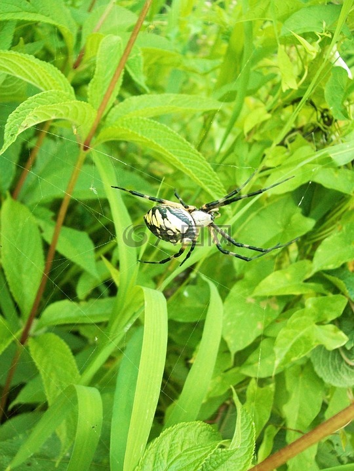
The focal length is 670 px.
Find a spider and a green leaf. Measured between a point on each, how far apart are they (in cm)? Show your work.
Spider: at (194, 219), depth ≈ 30.6 cm
Green leaf: at (200, 364), depth ≈ 24.3 cm
Difference across the image ≈ 5.4 cm
Depth difference = 30.6 − 24.3 = 6.3 cm
Straight-line distance = √(difference across the image² + depth difference²) = √(5.4² + 6.3²) = 8.3 cm
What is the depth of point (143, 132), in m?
0.244
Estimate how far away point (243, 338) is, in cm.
26.2
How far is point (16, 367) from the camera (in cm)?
28.0
